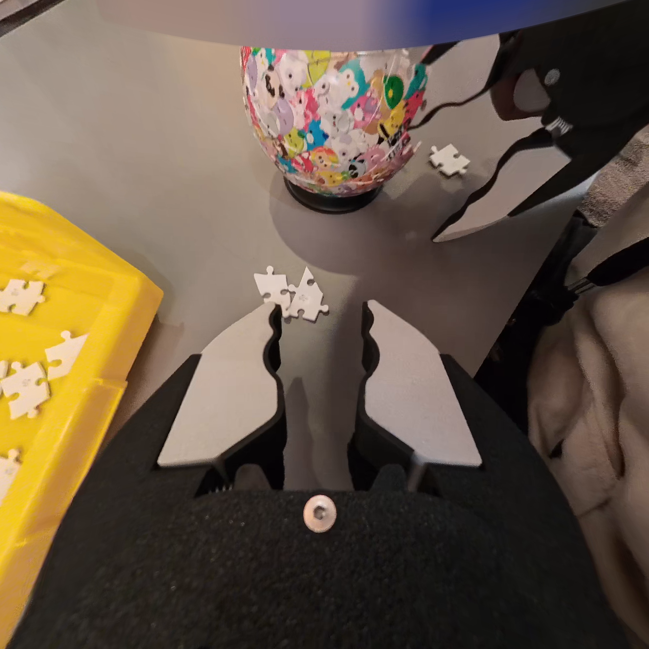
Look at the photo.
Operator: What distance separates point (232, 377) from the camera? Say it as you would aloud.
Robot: Eighty-three millimetres.
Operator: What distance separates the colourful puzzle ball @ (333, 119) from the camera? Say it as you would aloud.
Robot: One hundred forty-four millimetres.
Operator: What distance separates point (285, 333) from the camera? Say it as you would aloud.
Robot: Two hundred seven millimetres.
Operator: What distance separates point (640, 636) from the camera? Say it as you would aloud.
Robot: One hundred seventy-three millimetres.
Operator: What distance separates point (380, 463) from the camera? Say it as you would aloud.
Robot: Seventy-two millimetres.
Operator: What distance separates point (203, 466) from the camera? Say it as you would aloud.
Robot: Sixty-one millimetres.
